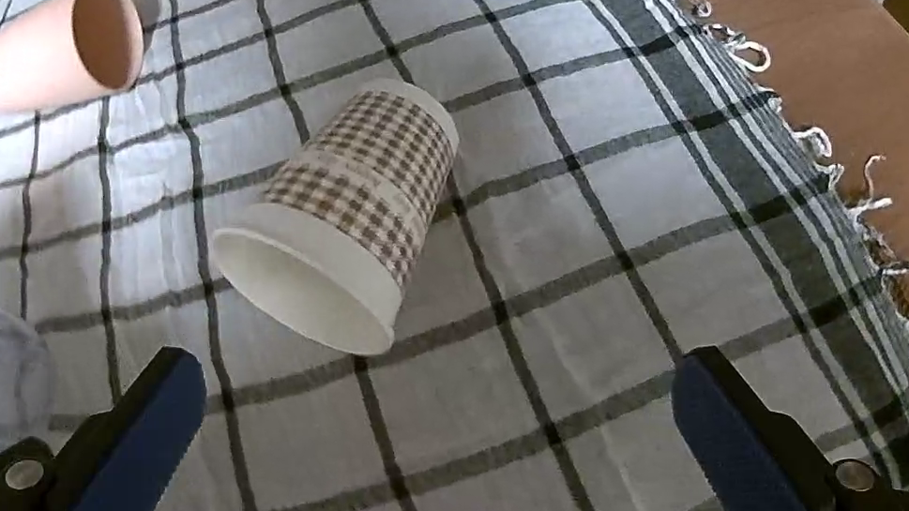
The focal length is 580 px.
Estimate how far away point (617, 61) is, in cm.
28.7
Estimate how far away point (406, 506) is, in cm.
18.4
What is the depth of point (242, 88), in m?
0.303
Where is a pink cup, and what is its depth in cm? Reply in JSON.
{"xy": [76, 49], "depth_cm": 26.2}
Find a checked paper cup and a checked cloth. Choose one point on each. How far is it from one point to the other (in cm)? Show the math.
Checked paper cup: at (325, 247), depth ≈ 17.4 cm
Checked cloth: at (477, 510), depth ≈ 18.1 cm
Offset across the image ≈ 10.7 cm
Depth offset = 18.1 - 17.4 = 0.7 cm
Straight-line distance = sqrt(offset across the image^2 + depth offset^2) = sqrt(10.7^2 + 0.7^2) = 10.7 cm
